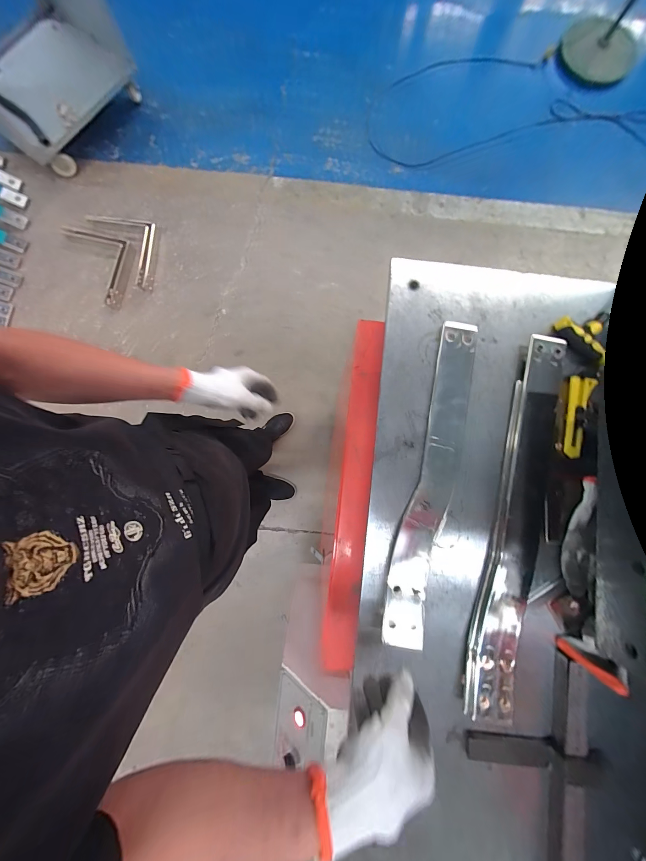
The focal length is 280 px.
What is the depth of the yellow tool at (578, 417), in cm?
45.6
